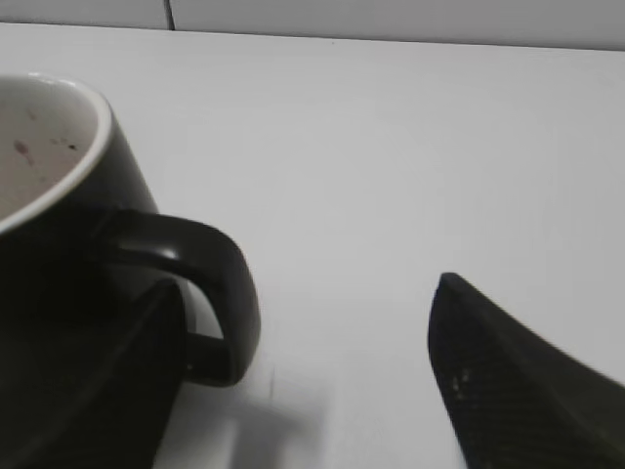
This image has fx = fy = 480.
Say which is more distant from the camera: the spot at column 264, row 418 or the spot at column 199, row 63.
Of the spot at column 264, row 418 and the spot at column 199, row 63, the one sitting further away is the spot at column 199, row 63.
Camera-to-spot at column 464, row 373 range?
In camera coordinates, the spot at column 464, row 373 has a depth of 10.2 centimeters.
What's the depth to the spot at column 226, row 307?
The spot at column 226, row 307 has a depth from the camera of 10.8 centimeters.
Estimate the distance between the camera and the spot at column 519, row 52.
The spot at column 519, row 52 lies at roughly 33.7 centimeters from the camera.
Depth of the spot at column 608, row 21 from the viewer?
By my estimate, the spot at column 608, row 21 is 33.2 centimeters from the camera.
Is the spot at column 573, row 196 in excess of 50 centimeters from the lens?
No.
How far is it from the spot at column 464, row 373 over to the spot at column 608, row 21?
The Euclidean distance from the spot at column 464, row 373 to the spot at column 608, row 21 measures 33.2 centimeters.
